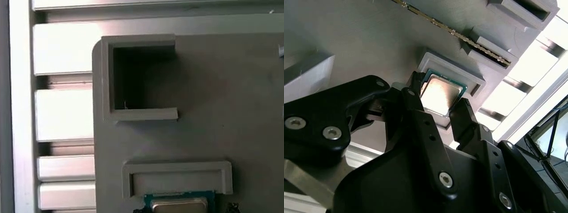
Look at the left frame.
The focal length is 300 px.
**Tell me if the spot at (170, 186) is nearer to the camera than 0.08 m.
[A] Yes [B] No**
B

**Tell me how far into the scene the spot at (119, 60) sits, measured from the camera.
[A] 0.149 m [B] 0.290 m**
A

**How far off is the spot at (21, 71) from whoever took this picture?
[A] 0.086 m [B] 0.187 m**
B

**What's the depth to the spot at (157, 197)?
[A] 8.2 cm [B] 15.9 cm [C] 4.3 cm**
B

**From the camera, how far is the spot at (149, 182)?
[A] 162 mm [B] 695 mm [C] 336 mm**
A

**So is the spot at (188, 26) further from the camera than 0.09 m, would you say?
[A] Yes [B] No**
A

